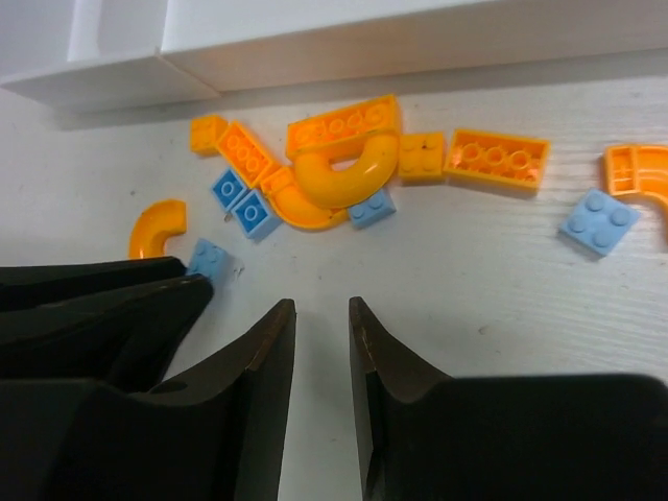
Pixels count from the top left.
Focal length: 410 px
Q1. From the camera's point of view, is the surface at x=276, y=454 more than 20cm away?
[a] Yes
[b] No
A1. b

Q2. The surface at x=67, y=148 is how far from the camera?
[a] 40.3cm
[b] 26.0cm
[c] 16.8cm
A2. b

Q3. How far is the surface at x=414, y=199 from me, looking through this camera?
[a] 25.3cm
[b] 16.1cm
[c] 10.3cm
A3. b

